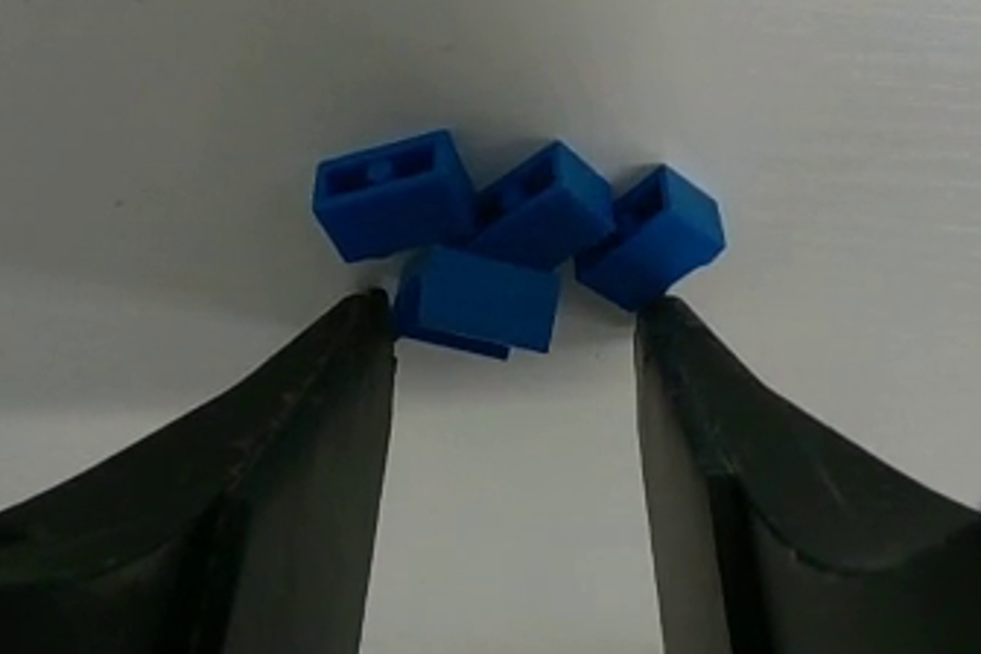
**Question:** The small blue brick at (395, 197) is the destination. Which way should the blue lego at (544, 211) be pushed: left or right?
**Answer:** left

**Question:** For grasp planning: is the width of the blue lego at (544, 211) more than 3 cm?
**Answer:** no

